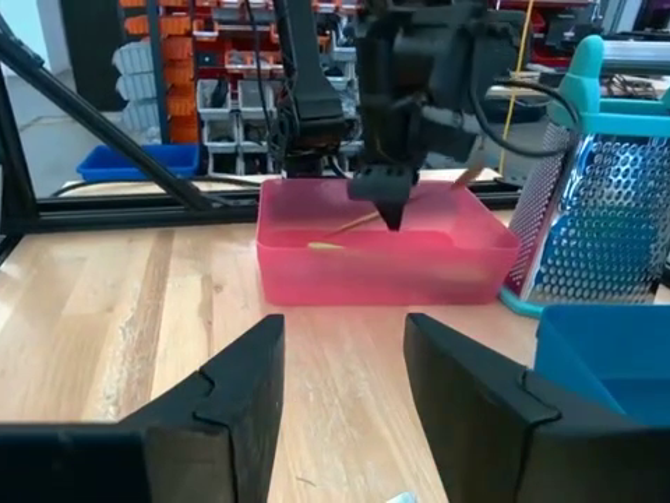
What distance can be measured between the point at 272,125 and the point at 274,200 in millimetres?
98

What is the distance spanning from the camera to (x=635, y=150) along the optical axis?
1.300 feet

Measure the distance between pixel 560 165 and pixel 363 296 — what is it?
0.699 ft

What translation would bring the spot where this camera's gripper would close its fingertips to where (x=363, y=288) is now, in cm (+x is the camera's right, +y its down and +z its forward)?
(2.5, 1.7, 33.4)

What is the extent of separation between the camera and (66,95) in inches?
18.87

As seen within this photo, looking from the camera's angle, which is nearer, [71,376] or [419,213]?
[71,376]

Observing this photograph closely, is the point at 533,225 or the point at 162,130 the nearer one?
the point at 533,225

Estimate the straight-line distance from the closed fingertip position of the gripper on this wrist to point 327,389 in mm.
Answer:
261

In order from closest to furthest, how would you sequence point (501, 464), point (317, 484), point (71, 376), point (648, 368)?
point (501, 464) < point (317, 484) < point (71, 376) < point (648, 368)

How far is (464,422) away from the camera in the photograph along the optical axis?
77 mm

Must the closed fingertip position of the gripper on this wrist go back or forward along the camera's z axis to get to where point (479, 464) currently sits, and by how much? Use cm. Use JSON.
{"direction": "back", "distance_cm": 3.7}

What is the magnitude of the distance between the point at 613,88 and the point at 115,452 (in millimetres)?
481

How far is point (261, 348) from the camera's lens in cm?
8.2

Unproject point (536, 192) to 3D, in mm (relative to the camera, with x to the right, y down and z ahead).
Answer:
(191, -57, 446)

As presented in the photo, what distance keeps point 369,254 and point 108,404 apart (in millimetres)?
249

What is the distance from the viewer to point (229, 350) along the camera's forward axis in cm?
8.1

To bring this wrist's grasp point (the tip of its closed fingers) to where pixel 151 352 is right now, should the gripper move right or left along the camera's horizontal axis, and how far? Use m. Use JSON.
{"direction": "left", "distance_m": 0.159}

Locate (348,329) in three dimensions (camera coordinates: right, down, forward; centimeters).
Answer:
(1.1, 7.2, 42.1)

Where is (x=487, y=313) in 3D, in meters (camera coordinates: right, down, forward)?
(0.150, 0.062, 0.460)

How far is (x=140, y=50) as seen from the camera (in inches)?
87.36

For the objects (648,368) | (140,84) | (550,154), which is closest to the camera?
(648,368)

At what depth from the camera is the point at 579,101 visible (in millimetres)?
386

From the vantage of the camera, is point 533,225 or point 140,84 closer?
point 533,225

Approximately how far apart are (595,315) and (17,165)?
23.91 inches

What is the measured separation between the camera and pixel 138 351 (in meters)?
0.372

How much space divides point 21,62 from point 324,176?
1.180ft

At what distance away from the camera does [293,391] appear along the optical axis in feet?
1.143
